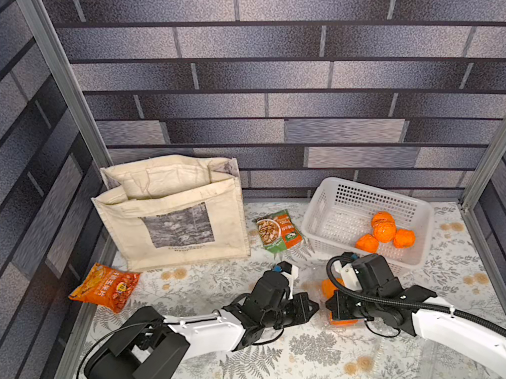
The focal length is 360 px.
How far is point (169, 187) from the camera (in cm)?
99.4
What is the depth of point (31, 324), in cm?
81.7
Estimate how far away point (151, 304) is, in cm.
99.0
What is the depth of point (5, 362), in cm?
73.9
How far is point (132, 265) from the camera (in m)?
1.064
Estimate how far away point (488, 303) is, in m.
0.990
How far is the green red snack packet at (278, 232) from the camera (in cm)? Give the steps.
Real size ≈ 13.4 cm
Edges: (269, 214), (287, 250)
Apparent size = √((287 − 269)² + (250 − 214)²) = 40 px
Depth = focal length × real size / apparent size = 360 × 13.4 / 40 = 120.6 cm
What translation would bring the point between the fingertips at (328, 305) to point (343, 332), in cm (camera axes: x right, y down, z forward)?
4.8, 8.4, 6.4
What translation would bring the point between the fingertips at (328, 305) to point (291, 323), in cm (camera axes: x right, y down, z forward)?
-9.2, 2.7, -6.7
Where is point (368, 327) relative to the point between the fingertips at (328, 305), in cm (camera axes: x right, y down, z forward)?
6.9, 2.5, -11.4
